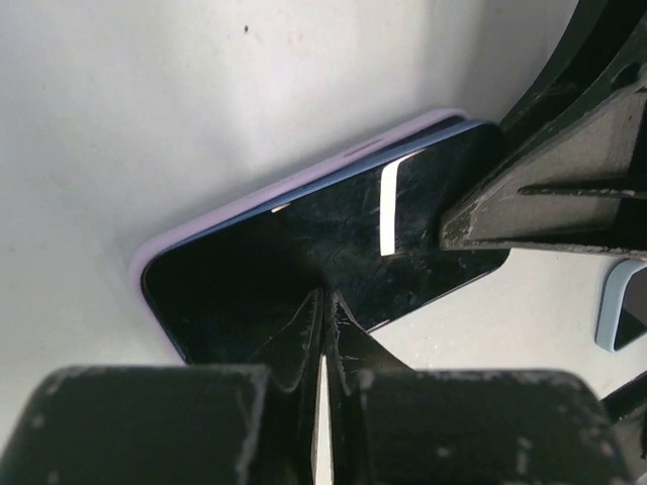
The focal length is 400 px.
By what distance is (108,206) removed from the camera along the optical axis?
0.401 ft

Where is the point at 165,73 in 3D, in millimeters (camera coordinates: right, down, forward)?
(-49, -53, 118)

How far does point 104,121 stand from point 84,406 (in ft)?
0.352

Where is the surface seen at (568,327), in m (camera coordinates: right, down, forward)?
(0.170, 0.057, 0.273)

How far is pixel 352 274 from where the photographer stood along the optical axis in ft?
0.504

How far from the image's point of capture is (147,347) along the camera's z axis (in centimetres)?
14.1

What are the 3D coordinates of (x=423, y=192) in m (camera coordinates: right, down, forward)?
(0.037, -0.021, 0.151)

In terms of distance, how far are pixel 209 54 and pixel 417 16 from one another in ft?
0.267

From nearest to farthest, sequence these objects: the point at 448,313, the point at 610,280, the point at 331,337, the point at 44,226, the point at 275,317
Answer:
the point at 331,337 → the point at 44,226 → the point at 275,317 → the point at 448,313 → the point at 610,280

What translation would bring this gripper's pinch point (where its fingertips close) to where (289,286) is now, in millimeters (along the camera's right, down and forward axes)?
(-11, -3, -6)

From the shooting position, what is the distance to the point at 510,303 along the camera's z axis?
233 millimetres

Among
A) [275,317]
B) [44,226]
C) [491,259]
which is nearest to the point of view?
[44,226]

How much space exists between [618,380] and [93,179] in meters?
0.417

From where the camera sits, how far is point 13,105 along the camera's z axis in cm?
10.5

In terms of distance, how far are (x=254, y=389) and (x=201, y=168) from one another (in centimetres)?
10.9

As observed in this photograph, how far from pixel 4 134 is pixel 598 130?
17.9 cm

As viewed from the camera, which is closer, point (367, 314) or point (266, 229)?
point (266, 229)

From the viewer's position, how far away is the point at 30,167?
0.110 meters

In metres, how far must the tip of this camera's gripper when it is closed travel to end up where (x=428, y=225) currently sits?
0.051

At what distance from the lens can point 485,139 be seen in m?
0.154

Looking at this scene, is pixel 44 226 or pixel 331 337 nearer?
pixel 331 337

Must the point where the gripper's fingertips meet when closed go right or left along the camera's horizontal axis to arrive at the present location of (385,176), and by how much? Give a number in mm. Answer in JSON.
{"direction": "right", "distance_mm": 23}

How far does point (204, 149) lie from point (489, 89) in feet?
0.423

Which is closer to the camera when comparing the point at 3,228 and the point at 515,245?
the point at 3,228

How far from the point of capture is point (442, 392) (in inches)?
1.26

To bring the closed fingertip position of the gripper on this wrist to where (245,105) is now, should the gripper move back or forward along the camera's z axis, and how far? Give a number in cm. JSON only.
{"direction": "back", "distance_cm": 1.8}

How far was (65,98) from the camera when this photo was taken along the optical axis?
0.109 m
